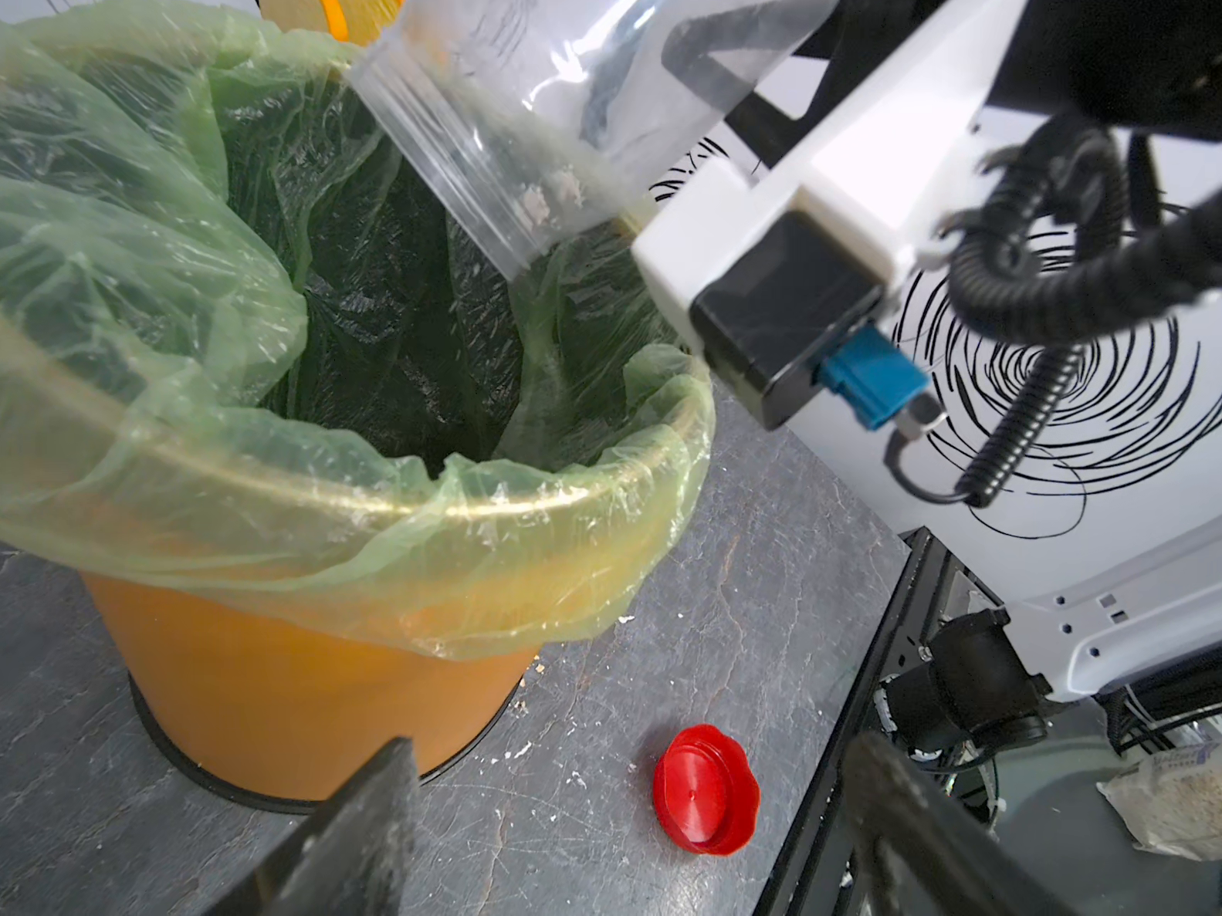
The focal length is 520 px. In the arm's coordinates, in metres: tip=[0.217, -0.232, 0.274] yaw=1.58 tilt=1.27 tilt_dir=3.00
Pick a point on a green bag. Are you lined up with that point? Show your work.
Green bag: pixel (335, 438)
Spot straight below the gripper: (404, 903)
Error right in the picture ≈ -0.068 m
Error up in the picture ≈ 0.047 m
Picture right, in the arm's axes = (cos(yaw), sin(yaw)) = (cos(1.58), sin(1.58)) = (-0.009, 1.000)
Picture up, in the arm's axes = (-sin(yaw), cos(yaw)) = (-1.000, -0.009)
Move = error right × picture right + error up × picture up = -0.068 × (-0.009, 1.000) + 0.047 × (-1.000, -0.009) = (-0.046, -0.068) m
New position = tip + move = (0.217, -0.232) + (-0.046, -0.068) = (0.171, -0.300) m
Length of the move = √((-0.046)² + (-0.068)²) = 0.082 m
Lined up (within 0.02 m)? 0.082 ≥ 0.02, so no
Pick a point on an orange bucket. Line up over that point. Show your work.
Orange bucket: pixel (278, 701)
Spot straight below the gripper: (404, 903)
Error right in the picture ≈ -0.076 m
Error up in the picture ≈ 0.040 m
Picture right, in the arm's axes = (cos(yaw), sin(yaw)) = (cos(1.58), sin(1.58)) = (-0.009, 1.000)
Picture up, in the arm's axes = (-sin(yaw), cos(yaw)) = (-1.000, -0.009)
Move = error right × picture right + error up × picture up = -0.076 × (-0.009, 1.000) + 0.040 × (-1.000, -0.009) = (-0.039, -0.076) m
New position = tip + move = (0.217, -0.232) + (-0.039, -0.076) = (0.178, -0.308) m
Length of the move = √((-0.039)² + (-0.076)²) = 0.085 m
Lined up before moving (within 0.02 m)? 0.085 ≥ 0.02, so no
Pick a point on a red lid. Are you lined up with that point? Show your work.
Red lid: pixel (705, 789)
Spot straight below the gripper: (404, 903)
Error right in the picture ≈ 0.187 m
Error up in the picture ≈ 0.067 m
Picture right, in the arm's axes = (cos(yaw), sin(yaw)) = (cos(1.58), sin(1.58)) = (-0.009, 1.000)
Picture up, in the arm's axes = (-sin(yaw), cos(yaw)) = (-1.000, -0.009)
Move = error right × picture right + error up × picture up = 0.187 × (-0.009, 1.000) + 0.067 × (-1.000, -0.009) = (-0.069, 0.186) m
New position = tip + move = (0.217, -0.232) + (-0.069, 0.186) = (0.148, -0.046) m
Length of the move = √((-0.069)² + 0.186²) = 0.198 m
Lined up (within 0.02 m)? 0.198 ≥ 0.02, so no
